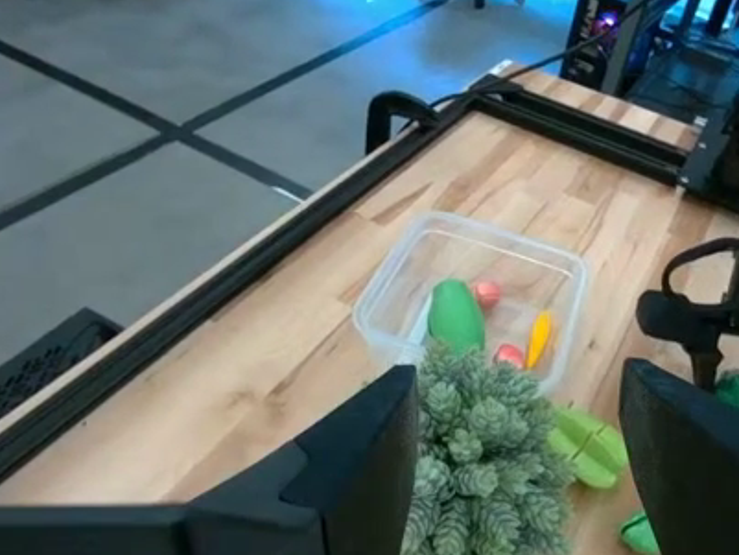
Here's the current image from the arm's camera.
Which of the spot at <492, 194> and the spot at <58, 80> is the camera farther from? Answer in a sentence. Of the spot at <492, 194> and the spot at <58, 80>, the more remote from the camera is the spot at <58, 80>.
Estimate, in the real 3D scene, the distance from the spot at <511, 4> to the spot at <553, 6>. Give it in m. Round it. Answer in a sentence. The distance of the spot at <511, 4> from the spot at <553, 6> is about 0.3 m.
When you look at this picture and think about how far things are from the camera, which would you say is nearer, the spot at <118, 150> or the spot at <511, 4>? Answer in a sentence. When the spot at <118, 150> and the spot at <511, 4> are compared by distance to the camera, the closer is the spot at <118, 150>.
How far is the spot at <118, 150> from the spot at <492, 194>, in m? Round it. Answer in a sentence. The segment joining the spot at <118, 150> and the spot at <492, 194> has a length of 1.9 m.
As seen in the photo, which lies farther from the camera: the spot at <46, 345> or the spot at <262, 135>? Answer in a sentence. Between the spot at <262, 135> and the spot at <46, 345>, the one that lies farther from the camera is the spot at <262, 135>.
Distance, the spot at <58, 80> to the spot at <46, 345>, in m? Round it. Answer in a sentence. distance from the spot at <58, 80> to the spot at <46, 345> is roughly 2.1 m
